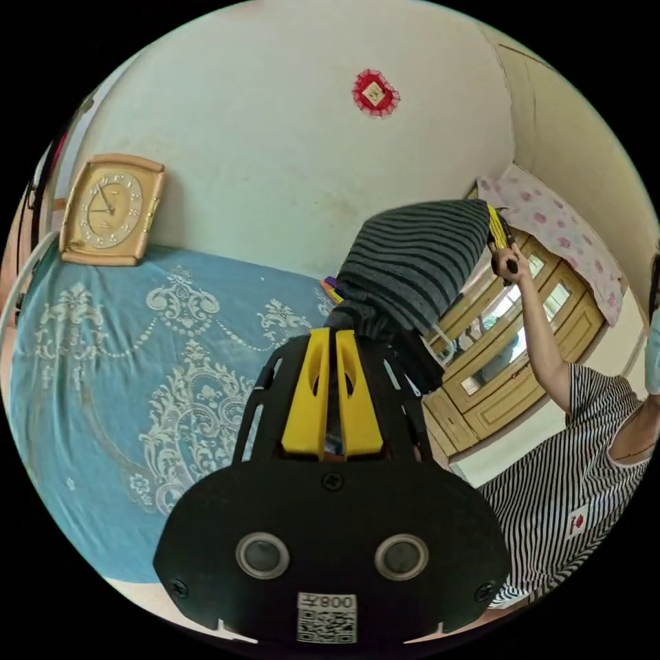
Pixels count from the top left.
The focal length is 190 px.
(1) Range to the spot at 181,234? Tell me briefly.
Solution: Roughly 69.6 centimeters from the viewpoint.
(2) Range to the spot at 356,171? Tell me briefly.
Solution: Roughly 93.9 centimeters from the viewpoint.
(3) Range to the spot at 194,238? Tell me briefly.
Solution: Roughly 76.1 centimeters from the viewpoint.
